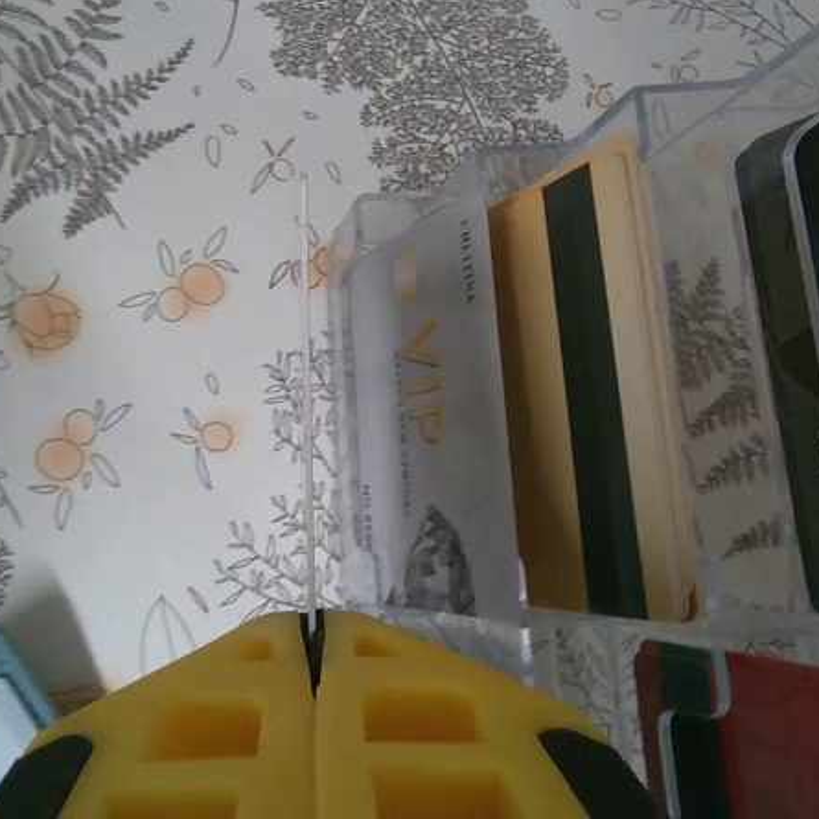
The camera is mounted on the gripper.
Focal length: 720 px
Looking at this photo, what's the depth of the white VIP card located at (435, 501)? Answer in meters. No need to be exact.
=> about 0.15 m
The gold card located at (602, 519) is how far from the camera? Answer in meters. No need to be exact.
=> about 0.13 m
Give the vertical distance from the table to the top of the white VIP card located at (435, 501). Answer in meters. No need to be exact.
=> about 0.06 m
